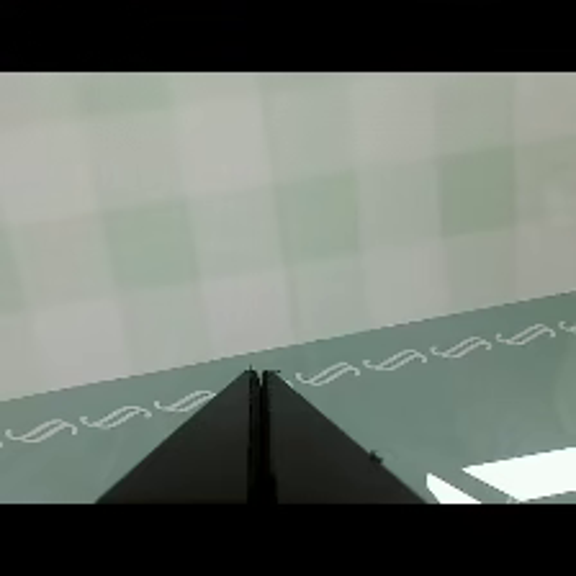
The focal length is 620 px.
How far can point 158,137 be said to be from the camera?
0.904ft

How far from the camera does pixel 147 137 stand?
10.82 inches

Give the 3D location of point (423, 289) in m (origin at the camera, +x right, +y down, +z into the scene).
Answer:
(0.077, -0.004, 0.310)

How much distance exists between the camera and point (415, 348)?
31.6 centimetres

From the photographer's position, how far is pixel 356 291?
305 mm

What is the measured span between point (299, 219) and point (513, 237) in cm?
11.0

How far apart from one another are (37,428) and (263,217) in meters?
0.148

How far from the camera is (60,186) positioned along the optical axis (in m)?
0.274

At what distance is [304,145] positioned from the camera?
0.285m

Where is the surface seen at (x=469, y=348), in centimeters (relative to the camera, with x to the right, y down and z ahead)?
(10.4, 2.6, 32.0)

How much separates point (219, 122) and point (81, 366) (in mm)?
131

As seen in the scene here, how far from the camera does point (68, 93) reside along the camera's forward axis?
26.6cm

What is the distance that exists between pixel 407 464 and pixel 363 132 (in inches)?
6.81

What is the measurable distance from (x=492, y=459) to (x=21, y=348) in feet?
0.818

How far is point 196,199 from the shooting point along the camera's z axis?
0.284 metres

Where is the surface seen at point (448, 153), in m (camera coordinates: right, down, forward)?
(0.086, -0.070, 0.296)

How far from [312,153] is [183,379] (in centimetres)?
12.5

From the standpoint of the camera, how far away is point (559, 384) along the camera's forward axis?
332mm
